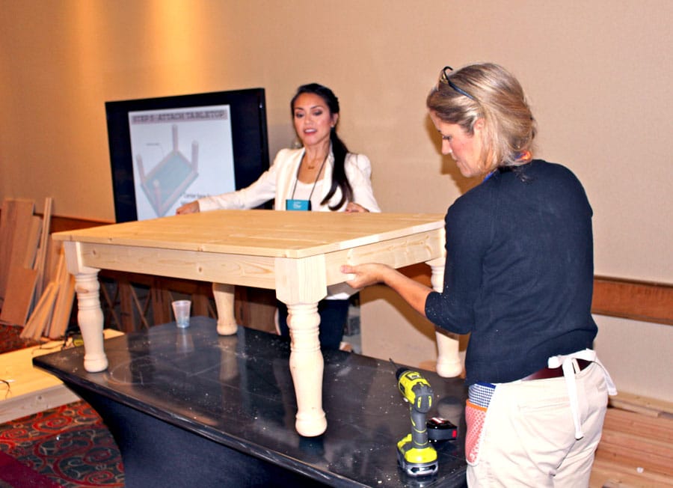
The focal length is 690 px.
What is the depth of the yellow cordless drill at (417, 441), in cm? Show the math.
Endpoints: (411, 369), (419, 476)
Physical size ≈ 24.9 cm
Apparent size = √((419 - 411)² + (476 - 369)²) = 107 px
Depth = focal length × physical size / apparent size = 690 × 24.9 / 107 = 160.6 cm
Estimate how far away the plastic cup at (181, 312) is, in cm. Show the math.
Endpoints: (182, 299), (182, 328)
Physical size ≈ 12.9 cm
Apparent size = 328 - 299 = 29 px
Depth = focal length × physical size / apparent size = 690 × 12.9 / 29 = 306.9 cm
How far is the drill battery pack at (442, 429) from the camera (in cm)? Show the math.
Endpoints: (426, 429), (457, 429)
Physical size ≈ 7.9 cm
Apparent size = 457 - 426 = 31 px
Depth = focal length × physical size / apparent size = 690 × 7.9 / 31 = 175.8 cm
